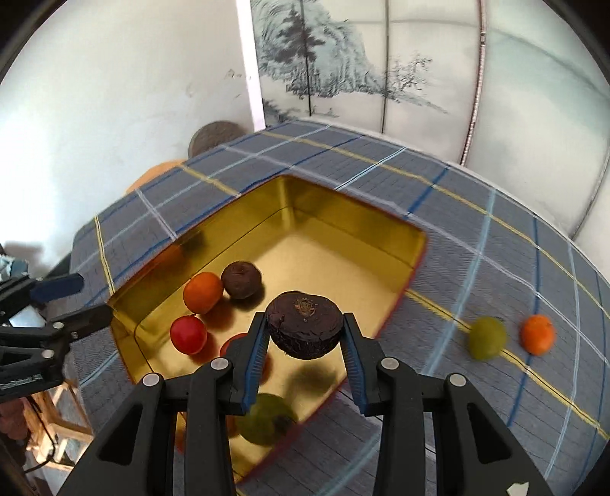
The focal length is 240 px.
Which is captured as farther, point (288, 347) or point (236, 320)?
point (236, 320)

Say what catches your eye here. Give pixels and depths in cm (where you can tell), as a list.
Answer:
- dark brown fruit [304,328]: 10.1 cm
- green fruit [488,337]: 13.1 cm
- orange fruit [537,333]
- gold tin tray [323,237]: 25.0 cm

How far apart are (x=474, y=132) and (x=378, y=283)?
71.3cm

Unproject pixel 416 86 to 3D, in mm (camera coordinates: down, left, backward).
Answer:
(-669, -443, -646)

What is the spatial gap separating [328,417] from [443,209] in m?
0.289

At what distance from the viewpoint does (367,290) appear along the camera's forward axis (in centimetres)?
20.3

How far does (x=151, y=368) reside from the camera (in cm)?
15.7

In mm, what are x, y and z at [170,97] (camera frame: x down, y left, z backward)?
(-1045, 848, -1067)

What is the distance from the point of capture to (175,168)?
16.89 inches

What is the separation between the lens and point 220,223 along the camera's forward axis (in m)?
0.222

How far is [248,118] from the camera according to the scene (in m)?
1.530

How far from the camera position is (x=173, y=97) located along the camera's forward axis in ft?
3.541

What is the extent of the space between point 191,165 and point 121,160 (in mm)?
1240

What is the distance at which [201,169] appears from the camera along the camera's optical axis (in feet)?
1.317

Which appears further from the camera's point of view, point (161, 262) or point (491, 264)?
point (491, 264)

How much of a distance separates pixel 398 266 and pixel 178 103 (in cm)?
164.7

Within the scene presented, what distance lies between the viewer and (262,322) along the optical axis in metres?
0.107
